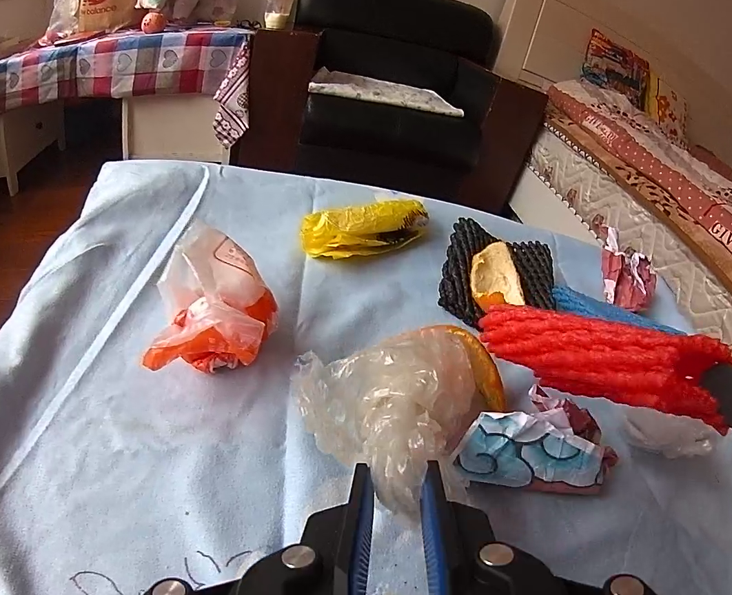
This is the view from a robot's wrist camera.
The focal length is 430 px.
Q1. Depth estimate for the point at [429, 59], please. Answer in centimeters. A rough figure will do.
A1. About 150 cm

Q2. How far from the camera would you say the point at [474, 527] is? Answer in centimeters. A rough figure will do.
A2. About 8 cm

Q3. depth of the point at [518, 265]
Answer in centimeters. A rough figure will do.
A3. About 29 cm

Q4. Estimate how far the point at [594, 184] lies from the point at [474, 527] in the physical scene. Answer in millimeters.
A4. About 1161 mm

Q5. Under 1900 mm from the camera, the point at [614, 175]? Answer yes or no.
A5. Yes

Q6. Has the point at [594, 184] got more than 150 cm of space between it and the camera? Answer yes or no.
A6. No

